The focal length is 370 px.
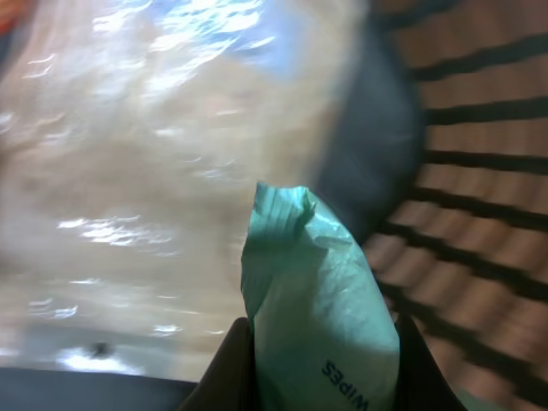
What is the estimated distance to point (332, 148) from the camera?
0.225 meters

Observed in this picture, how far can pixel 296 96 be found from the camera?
0.180 m

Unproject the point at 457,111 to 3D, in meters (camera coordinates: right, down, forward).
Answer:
(0.107, -0.055, 0.206)

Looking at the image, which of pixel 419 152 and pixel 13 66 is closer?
pixel 13 66

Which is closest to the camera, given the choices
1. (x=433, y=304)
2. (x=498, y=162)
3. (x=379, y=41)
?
(x=433, y=304)

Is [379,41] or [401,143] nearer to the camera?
[379,41]

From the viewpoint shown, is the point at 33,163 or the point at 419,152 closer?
the point at 33,163

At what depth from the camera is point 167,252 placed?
0.582 ft

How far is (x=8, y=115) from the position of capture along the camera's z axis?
6.10 inches

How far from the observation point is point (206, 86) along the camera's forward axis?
16.2cm

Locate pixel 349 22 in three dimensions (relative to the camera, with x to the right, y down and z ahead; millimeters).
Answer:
(42, -102, 202)

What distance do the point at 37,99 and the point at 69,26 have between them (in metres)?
0.031

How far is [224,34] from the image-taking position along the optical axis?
160 mm

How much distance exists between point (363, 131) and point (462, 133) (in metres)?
0.059

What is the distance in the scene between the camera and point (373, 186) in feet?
0.778

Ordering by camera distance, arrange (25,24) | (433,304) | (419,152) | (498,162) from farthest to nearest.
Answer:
1. (419,152)
2. (498,162)
3. (433,304)
4. (25,24)

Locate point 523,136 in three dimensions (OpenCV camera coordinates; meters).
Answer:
(0.128, -0.036, 0.177)

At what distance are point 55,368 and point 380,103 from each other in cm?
22.5

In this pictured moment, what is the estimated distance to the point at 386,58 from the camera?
0.716ft

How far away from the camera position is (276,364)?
75 mm

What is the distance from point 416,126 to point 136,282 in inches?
7.35
